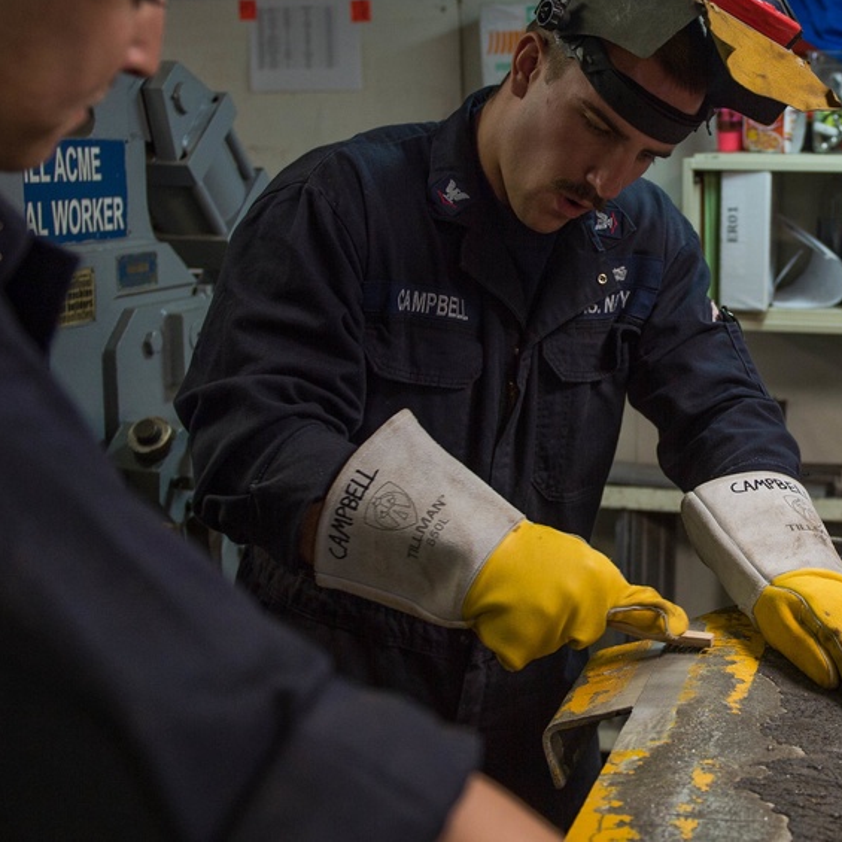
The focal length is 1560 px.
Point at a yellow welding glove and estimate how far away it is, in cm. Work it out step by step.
Pixel: (468, 553)
Opposite edges: (328, 491), (680, 634)
Span in pixels = √((680 - 328)² + (634 - 491)²) = 380 px
Actual span ≈ 36.8 cm
Depth = focal length · actual span / span in pixels = 1560 · 36.8 / 380 = 151.1 cm
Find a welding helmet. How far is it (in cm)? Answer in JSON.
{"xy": [677, 6], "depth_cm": 166.0}
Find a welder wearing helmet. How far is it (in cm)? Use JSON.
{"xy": [517, 379], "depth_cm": 181.1}
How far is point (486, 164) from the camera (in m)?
1.83
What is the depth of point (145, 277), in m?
2.32
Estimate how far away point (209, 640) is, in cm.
93.5
